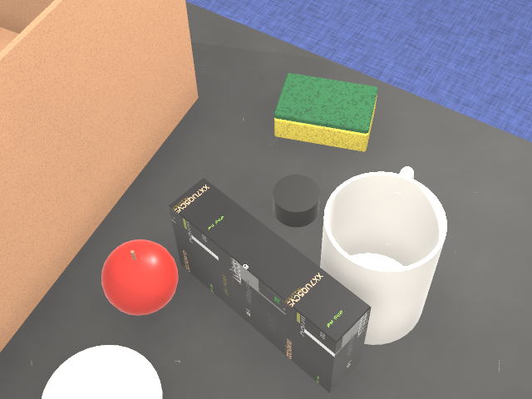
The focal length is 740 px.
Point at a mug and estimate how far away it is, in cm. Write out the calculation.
Location: (387, 238)
Edge pixels: (348, 180), (423, 309)
Size in pixels = √((423 − 348)² + (309 − 180)²) = 149 px
Actual size ≈ 11.7 cm
Distance = focal length × actual size ÷ size in pixels = 740 × 11.7 ÷ 149 = 58.1 cm
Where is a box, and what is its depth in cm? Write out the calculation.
Location: (270, 283)
Edge pixels: (175, 199), (360, 358)
Size in pixels = √((360 − 175)² + (358 − 199)²) = 244 px
Actual size ≈ 18.4 cm
Distance = focal length × actual size ÷ size in pixels = 740 × 18.4 ÷ 244 = 55.8 cm
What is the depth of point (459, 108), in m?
1.987
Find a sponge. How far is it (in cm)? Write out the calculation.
Location: (325, 111)
Edge pixels: (277, 103), (372, 119)
Size in pixels = √((372 − 277)² + (119 − 103)²) = 96 px
Actual size ≈ 8.9 cm
Distance = focal length × actual size ÷ size in pixels = 740 × 8.9 ÷ 96 = 68.6 cm
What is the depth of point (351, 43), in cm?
214.8
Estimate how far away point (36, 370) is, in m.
0.571
